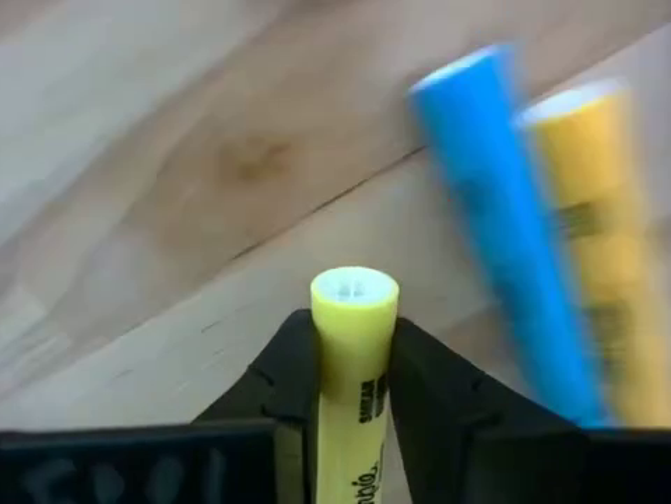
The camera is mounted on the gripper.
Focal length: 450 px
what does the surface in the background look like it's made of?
Light-colored wood
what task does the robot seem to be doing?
Picking up or moving markers
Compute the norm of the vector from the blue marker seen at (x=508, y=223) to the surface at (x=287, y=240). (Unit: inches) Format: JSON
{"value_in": 2.0}
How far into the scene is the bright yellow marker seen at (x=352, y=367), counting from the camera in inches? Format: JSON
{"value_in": 3.6}
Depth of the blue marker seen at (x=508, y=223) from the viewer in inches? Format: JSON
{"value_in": 3.8}
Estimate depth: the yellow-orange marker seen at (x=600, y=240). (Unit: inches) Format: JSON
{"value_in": 4.0}
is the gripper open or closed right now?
It's closed around an object.
